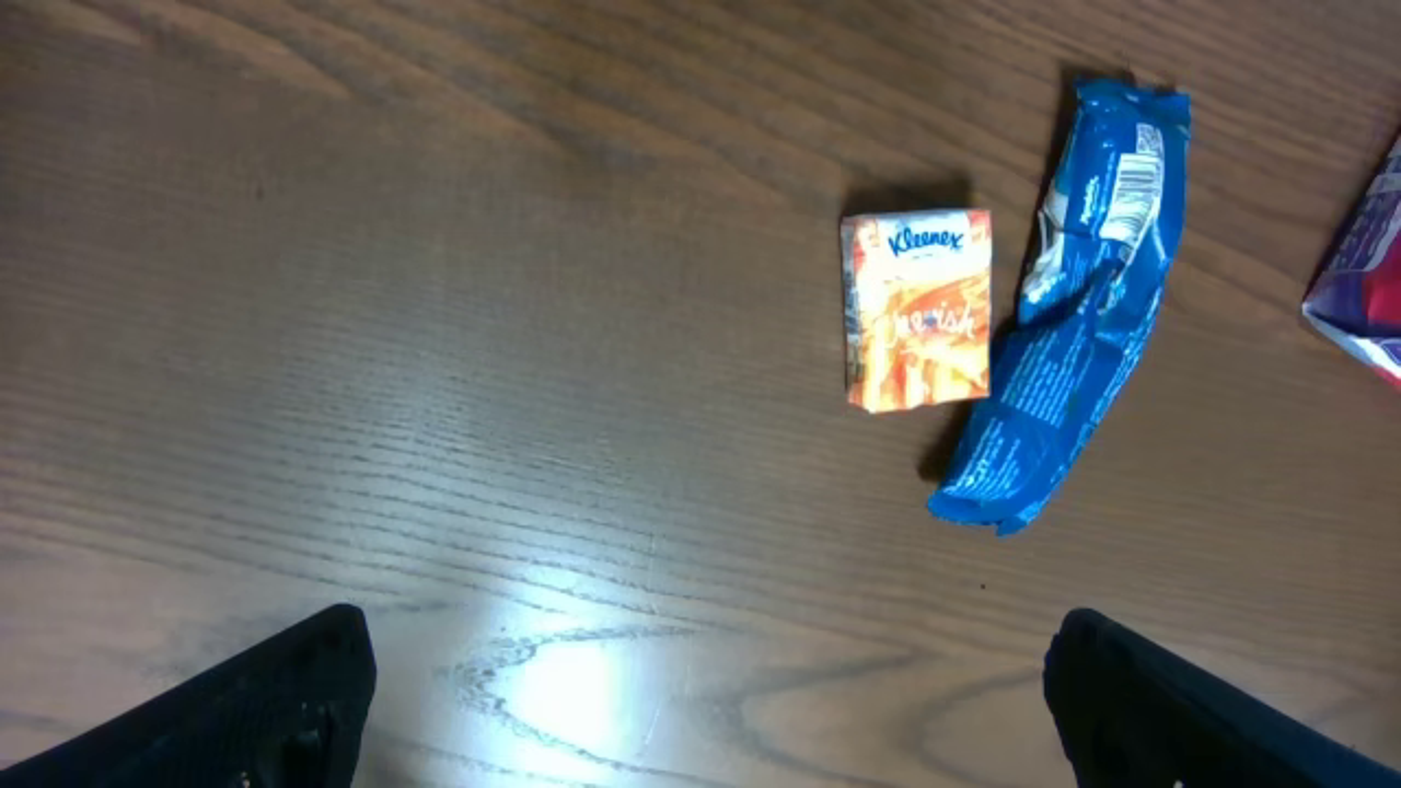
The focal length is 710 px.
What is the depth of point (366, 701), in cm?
9.9
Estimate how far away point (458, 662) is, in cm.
29.2
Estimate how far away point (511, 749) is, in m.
0.306
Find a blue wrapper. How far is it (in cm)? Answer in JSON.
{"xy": [1073, 296], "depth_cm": 28.6}
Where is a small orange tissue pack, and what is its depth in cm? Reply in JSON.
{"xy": [920, 309], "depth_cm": 26.7}
